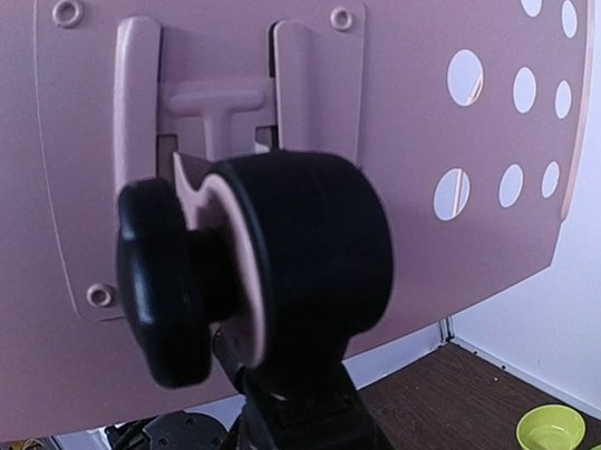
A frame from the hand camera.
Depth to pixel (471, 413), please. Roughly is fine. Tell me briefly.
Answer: About 606 mm.
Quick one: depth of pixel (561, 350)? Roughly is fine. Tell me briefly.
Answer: 560 mm, roughly.
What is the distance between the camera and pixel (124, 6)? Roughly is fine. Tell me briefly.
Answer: Looks like 66 mm.
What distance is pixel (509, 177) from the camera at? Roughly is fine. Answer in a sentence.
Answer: That's 154 mm.
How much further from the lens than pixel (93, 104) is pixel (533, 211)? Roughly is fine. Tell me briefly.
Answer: About 102 mm further away.
